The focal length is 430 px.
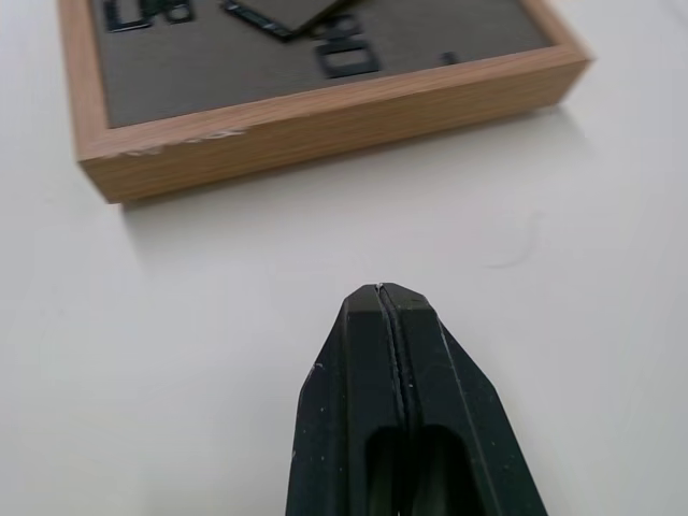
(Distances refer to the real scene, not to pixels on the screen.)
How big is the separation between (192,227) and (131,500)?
0.074 meters

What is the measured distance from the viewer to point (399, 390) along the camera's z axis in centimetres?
6.3

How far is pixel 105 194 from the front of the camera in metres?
0.123

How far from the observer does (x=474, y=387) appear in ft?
0.212

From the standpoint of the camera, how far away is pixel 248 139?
0.413 ft

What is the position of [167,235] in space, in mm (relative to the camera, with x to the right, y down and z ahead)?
(-52, -7, 129)

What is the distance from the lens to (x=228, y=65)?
13.3cm

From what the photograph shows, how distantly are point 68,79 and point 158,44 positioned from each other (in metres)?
0.029

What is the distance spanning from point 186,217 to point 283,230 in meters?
0.030

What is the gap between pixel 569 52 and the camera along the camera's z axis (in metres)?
0.150

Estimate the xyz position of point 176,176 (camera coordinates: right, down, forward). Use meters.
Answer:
(-0.049, -0.025, 0.128)

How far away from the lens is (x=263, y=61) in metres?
0.135

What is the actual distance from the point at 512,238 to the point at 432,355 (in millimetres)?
87

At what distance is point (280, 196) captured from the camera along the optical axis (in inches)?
5.48

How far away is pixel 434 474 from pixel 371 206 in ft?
0.312

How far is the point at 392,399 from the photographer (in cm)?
6.1

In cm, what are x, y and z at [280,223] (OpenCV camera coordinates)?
(-1.8, -1.1, 13.4)

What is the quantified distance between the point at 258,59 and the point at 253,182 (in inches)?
1.53
